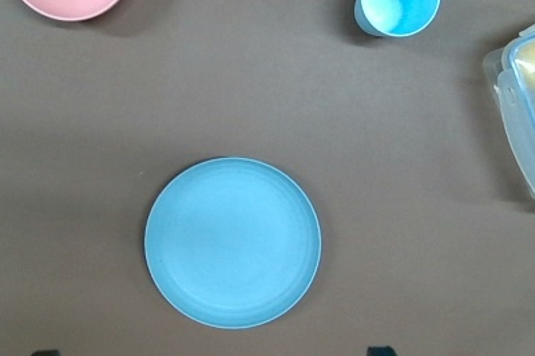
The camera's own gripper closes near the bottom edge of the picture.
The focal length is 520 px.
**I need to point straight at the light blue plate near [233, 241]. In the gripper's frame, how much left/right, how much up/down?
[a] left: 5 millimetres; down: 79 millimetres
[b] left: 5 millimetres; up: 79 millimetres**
[a]

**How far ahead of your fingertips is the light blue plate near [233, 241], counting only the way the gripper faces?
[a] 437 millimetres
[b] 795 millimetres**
[a]

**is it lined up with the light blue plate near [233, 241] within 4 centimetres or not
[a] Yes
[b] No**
[b]

